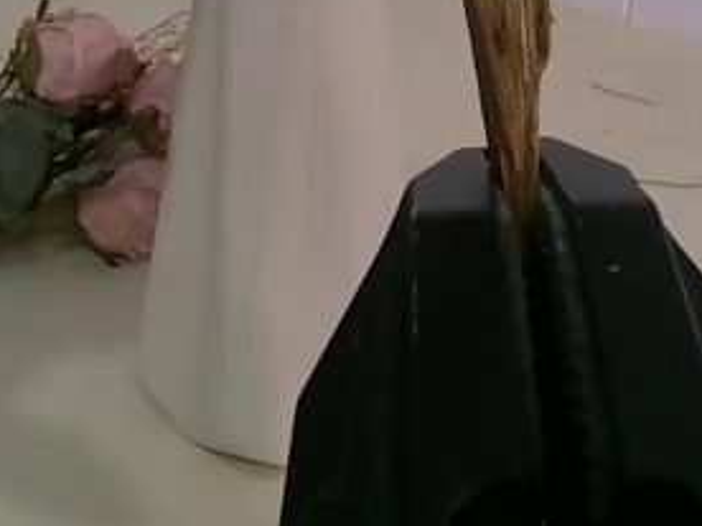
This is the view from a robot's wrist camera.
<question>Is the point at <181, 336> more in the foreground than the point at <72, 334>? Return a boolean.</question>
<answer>true</answer>
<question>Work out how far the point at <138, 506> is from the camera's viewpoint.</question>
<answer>28.2 centimeters</answer>
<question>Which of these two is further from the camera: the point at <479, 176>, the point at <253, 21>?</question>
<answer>the point at <253, 21></answer>
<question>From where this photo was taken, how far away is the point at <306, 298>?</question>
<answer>26.6 centimeters</answer>
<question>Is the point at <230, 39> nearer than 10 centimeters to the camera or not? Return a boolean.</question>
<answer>false</answer>
